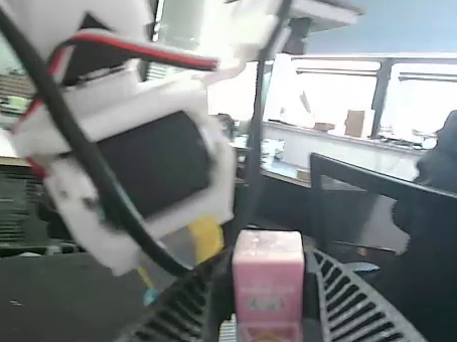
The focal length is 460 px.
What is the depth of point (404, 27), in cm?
280.5
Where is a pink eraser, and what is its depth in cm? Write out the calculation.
Pixel: (268, 309)
Edges: (237, 327), (302, 327)
Apparent size = 302 - 237 = 65 px
True size ≈ 1.7 cm
Distance from the camera = focal length · true size / apparent size = 460 · 1.7 / 65 = 12.0 cm
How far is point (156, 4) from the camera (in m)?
3.312
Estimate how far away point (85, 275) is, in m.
0.558
